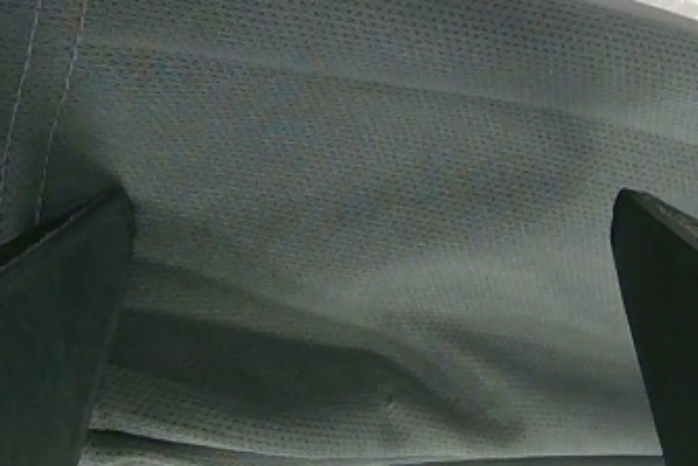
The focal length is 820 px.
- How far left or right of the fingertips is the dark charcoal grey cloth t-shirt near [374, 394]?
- 4 mm right, approximately.
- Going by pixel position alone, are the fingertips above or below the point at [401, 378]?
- The fingertips appear above the point at [401, 378] in the photo.
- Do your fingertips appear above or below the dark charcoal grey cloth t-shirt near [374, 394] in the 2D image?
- In the 2D image, the fingertips are above the dark charcoal grey cloth t-shirt near [374, 394].
